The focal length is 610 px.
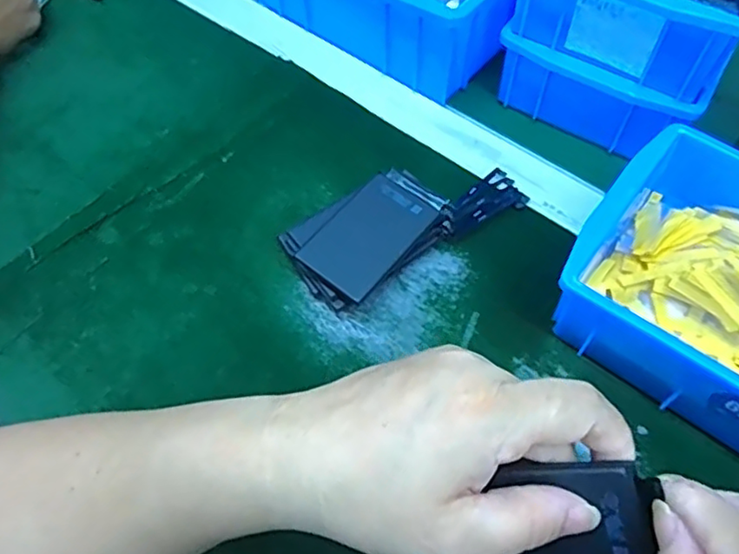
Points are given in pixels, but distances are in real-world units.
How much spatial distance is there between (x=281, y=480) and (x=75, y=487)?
8.3cm

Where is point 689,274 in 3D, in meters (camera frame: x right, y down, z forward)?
(0.171, -0.002, 0.326)

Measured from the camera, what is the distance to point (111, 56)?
0.460m

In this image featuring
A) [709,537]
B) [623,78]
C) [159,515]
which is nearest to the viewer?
[709,537]

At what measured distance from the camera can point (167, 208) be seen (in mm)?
387

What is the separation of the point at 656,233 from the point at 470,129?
0.147 meters

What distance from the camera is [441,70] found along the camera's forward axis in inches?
16.29

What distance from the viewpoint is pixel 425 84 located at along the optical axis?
432 mm

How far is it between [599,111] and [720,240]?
0.365 feet

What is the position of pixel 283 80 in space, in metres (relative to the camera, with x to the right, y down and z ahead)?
(-0.065, -0.149, 0.452)

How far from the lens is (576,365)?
0.337 m

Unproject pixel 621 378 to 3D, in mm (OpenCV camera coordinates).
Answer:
(136, 54, 334)

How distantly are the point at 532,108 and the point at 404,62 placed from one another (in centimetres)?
9.7

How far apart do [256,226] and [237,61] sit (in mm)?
156

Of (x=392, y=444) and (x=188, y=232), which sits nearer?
(x=392, y=444)

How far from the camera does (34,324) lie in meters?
0.348

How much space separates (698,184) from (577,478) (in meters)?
0.232

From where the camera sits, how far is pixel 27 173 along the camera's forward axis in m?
0.402

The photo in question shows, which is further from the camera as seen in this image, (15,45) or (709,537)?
(15,45)

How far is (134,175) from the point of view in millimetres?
401

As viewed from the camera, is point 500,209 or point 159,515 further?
point 500,209

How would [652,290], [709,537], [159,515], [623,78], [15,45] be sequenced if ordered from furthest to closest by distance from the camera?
[15,45]
[623,78]
[652,290]
[159,515]
[709,537]

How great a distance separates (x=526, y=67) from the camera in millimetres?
402
